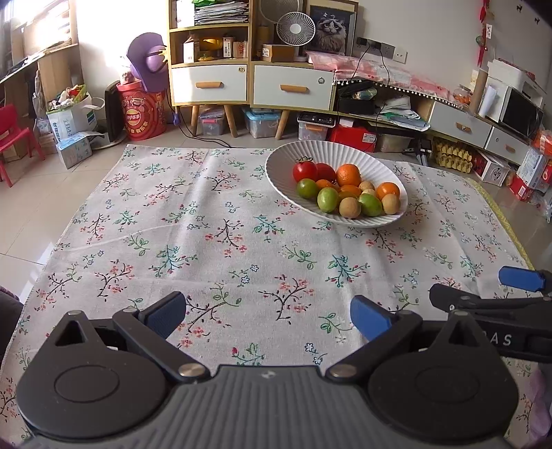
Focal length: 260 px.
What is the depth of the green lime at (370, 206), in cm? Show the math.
Physical span: about 3.0 cm
Opposite edges: (367, 193), (374, 216)
Span in pixels = sqrt((374 - 367)^2 + (216 - 193)^2) = 24 px
Distance = focal length * physical span / span in pixels = 260 * 3.0 / 24 = 32.5 cm
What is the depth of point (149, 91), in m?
1.054
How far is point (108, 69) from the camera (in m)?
1.121
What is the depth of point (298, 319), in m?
0.240
